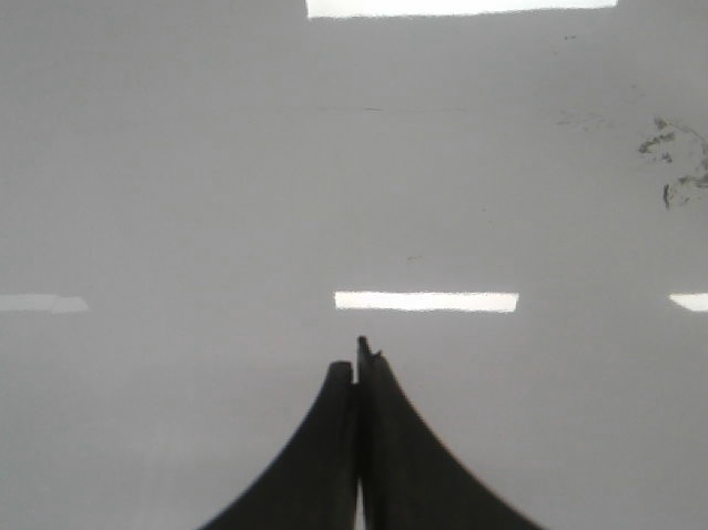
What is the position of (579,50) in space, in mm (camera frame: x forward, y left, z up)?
(351, -144, 138)

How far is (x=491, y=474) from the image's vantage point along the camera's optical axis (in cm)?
32.2

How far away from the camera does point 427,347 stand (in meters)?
0.333

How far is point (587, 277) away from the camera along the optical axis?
0.333 m

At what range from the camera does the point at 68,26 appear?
0.372 meters

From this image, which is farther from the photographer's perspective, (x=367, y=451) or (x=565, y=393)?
(x=565, y=393)

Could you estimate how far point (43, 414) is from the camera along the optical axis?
339mm

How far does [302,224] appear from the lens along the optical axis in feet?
1.136

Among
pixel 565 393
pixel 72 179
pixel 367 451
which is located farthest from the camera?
pixel 72 179

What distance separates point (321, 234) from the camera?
345 mm

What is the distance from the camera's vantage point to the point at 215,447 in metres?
0.332

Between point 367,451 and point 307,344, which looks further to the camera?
point 307,344

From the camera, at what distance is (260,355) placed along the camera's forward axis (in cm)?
33.7

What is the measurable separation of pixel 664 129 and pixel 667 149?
0.013 m

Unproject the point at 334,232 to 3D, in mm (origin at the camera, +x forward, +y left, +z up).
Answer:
(345, 12, 21)

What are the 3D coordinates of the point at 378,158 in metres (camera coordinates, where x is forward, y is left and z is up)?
(0.349, -0.016, 0.069)

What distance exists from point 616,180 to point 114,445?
1.136 ft

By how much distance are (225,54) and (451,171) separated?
0.169 m

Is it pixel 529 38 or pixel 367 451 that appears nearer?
pixel 367 451

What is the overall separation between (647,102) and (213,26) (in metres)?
0.285

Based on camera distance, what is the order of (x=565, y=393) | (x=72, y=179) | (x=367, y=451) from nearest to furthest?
(x=367, y=451), (x=565, y=393), (x=72, y=179)

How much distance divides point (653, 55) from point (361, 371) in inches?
13.48
